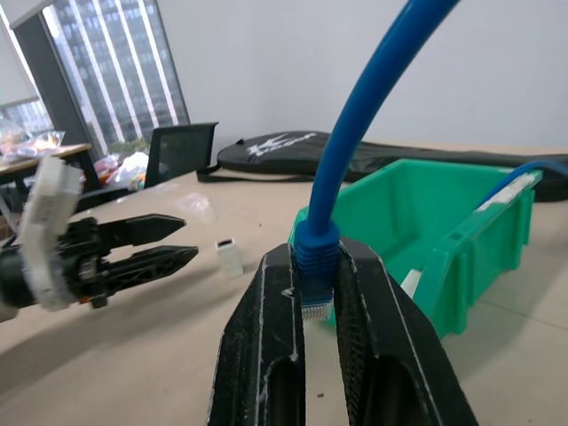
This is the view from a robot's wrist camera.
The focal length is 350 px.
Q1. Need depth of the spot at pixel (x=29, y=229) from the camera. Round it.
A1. Approx. 0.22 meters.

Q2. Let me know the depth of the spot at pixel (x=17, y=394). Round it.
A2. Approx. 0.24 meters.

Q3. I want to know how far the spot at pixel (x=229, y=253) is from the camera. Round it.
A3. Approx. 0.32 meters.

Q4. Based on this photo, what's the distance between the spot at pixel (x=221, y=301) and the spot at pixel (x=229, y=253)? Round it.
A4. Approx. 0.05 meters.

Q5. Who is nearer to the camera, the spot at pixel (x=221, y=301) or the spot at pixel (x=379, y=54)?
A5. The spot at pixel (x=379, y=54).

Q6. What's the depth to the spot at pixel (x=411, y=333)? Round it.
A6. Approx. 0.06 meters.

